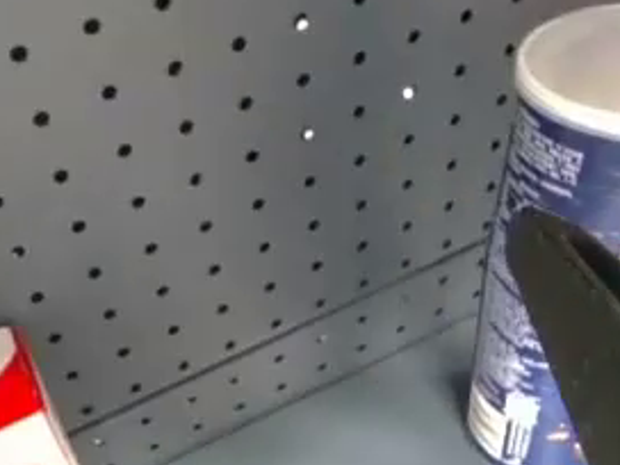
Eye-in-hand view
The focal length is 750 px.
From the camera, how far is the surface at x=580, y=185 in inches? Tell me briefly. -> The surface at x=580, y=185 sits about 9.8 inches away.
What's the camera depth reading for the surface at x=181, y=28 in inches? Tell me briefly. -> 9.6 inches from the camera.
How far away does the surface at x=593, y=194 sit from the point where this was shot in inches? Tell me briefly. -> That's 9.8 inches.
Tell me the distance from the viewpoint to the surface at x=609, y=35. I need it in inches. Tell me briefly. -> Roughly 10.3 inches.
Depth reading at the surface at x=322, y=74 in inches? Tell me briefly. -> I'd estimate 11.3 inches.
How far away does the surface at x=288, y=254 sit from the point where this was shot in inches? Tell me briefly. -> About 13.1 inches from the camera.
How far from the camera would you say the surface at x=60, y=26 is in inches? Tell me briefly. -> About 8.7 inches from the camera.
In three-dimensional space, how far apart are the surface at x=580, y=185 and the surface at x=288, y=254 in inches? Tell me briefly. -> approx 4.9 inches
